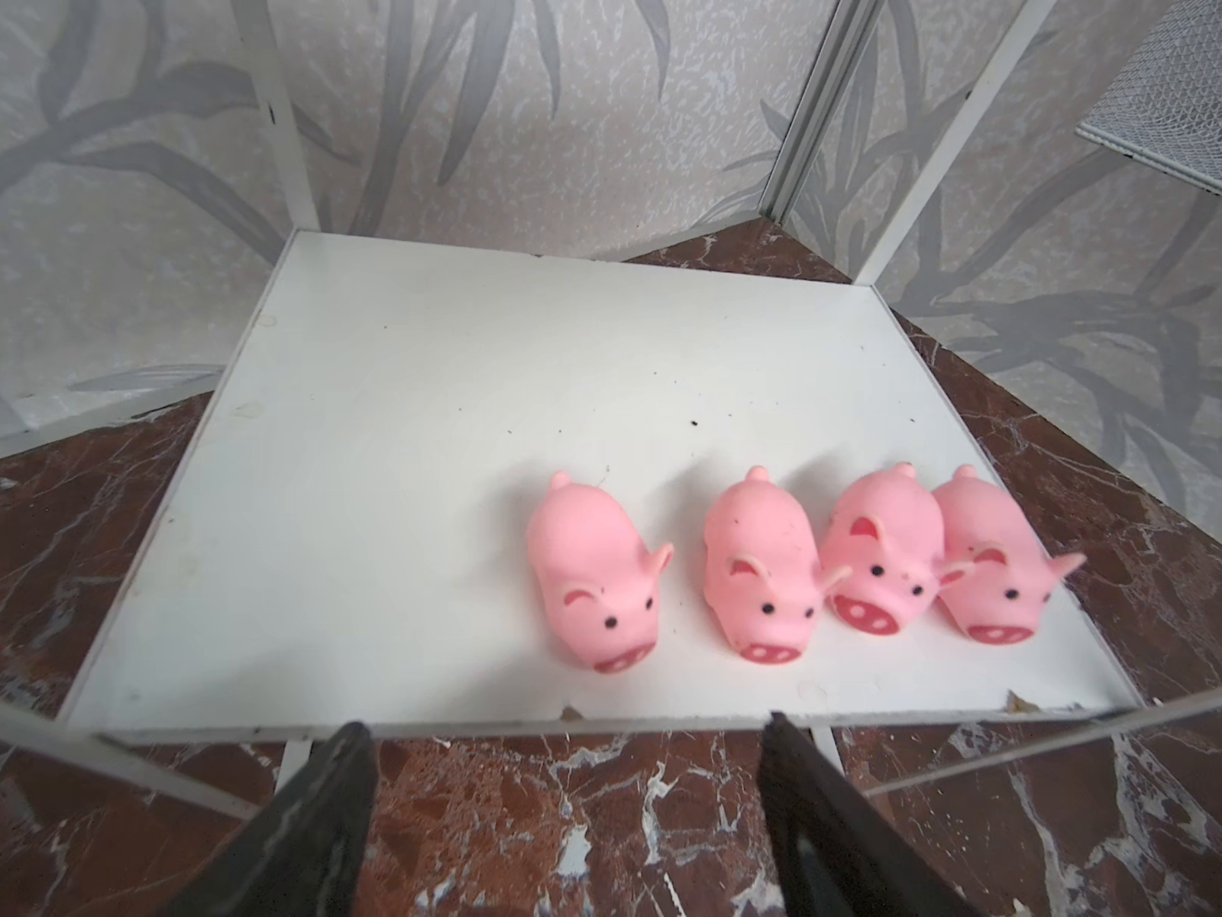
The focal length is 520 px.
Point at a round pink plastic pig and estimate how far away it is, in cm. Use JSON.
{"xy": [598, 571], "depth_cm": 12.6}
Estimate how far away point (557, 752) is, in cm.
27.4
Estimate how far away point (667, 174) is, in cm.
57.6
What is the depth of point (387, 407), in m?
0.18
